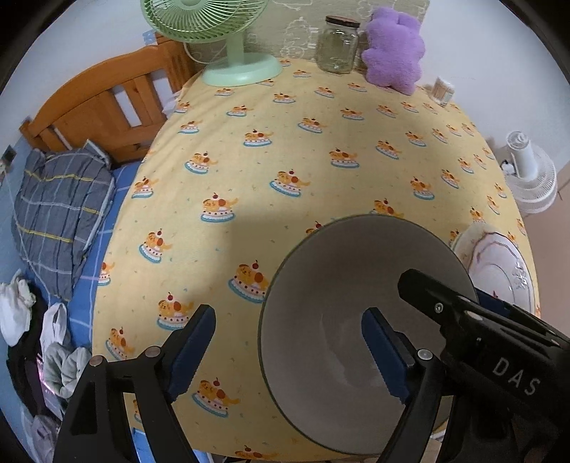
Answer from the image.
### Now determine: the spot at pixel (286, 422) or the cotton-swab tub at (443, 90), which is farther from the camera?
the cotton-swab tub at (443, 90)

### How far away from the viewer does the spot at pixel (275, 280) sit? A rough figure will do. Don't use digits.
ten centimetres

### the spot at pixel (157, 107) or the spot at pixel (423, 185) nearer to camera
the spot at pixel (423, 185)

### 10 centimetres: is the spot at pixel (117, 306) farther than that from the camera? Yes or no?
yes

### The spot at pixel (414, 134) — depth? A rough figure will do. Don't use digits.
twenty-nine centimetres

### Compute the depth of the spot at pixel (196, 121) in camera coordinates. A rough figure will do. Don't use digits.
twenty-seven centimetres

### The cotton-swab tub at (443, 90) from the spot at pixel (117, 306), distance? A rough figure will do. Don't use digits.
seventy-three centimetres

